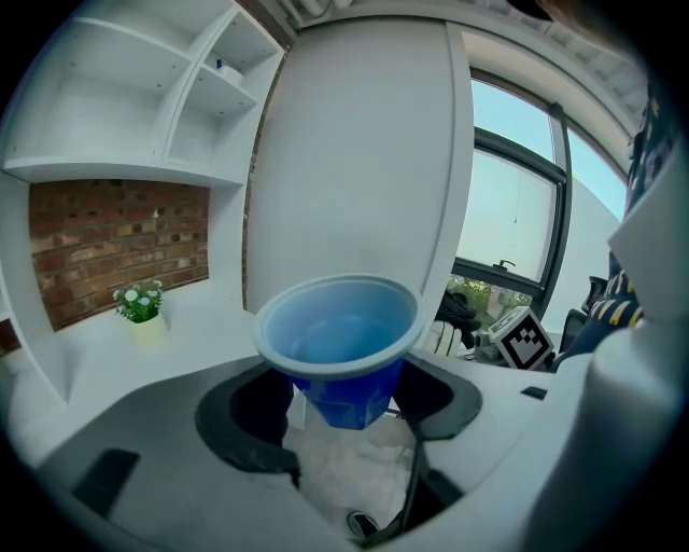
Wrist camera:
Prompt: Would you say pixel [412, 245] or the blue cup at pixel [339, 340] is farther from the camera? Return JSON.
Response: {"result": "pixel [412, 245]"}

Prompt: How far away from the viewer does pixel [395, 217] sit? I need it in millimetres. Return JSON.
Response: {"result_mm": 689}

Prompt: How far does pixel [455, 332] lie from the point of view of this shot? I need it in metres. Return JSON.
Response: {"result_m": 0.815}

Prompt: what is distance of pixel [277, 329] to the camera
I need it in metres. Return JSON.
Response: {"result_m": 0.074}

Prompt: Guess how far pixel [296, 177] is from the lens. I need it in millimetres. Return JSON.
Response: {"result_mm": 773}

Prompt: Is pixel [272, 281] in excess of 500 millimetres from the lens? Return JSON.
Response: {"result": true}

